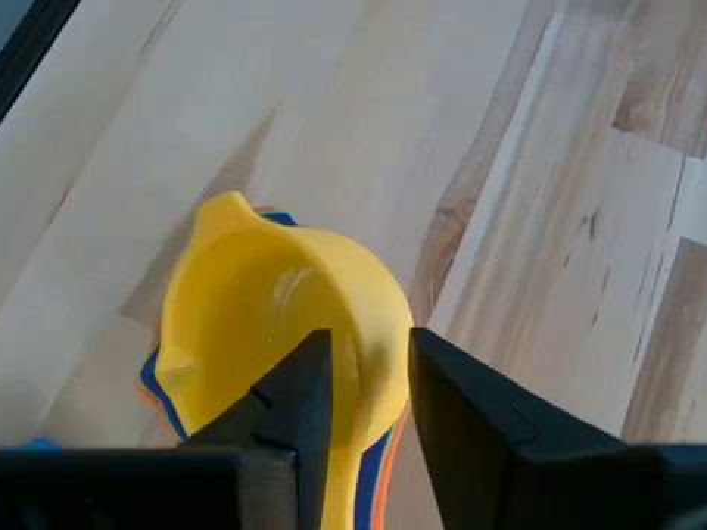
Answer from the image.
- how far away is the measuring cup located at 279,331 from the camera in this shot
- roughly 0.143 m
- Please compare the spot at 183,69 and the spot at 637,429 and say which is nearer to the camera.
- the spot at 637,429
- Please give distance of the spot at 21,140 from the measuring cup located at 279,331.
- roughly 0.182 m
- How far from the spot at 503,39 is the spot at 637,245?
- roughly 0.118 m
